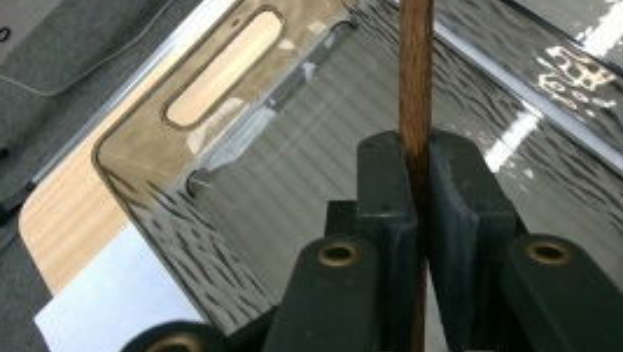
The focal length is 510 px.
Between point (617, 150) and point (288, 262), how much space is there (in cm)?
18.5

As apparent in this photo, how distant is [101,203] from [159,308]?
0.105 meters

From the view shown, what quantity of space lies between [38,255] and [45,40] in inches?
52.23

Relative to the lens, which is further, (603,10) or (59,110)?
(59,110)

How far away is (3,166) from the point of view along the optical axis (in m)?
1.432

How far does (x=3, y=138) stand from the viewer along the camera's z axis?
146.1cm

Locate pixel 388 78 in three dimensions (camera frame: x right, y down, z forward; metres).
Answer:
(0.047, -0.059, 0.298)

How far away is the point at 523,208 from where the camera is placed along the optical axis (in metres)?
0.250

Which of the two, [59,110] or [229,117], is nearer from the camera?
[229,117]

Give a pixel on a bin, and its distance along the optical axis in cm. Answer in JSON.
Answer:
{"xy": [227, 148], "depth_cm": 32.5}

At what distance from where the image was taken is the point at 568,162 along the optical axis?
0.204m

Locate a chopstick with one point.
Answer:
(414, 33)

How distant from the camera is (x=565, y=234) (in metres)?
0.240

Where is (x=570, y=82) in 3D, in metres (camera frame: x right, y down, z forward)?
(0.119, -0.042, 0.217)

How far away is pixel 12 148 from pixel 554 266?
1.606 meters

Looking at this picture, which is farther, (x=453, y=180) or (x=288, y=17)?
(x=288, y=17)

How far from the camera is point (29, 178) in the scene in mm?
1387

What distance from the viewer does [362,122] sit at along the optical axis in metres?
0.297

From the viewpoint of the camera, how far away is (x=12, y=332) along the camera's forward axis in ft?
4.069
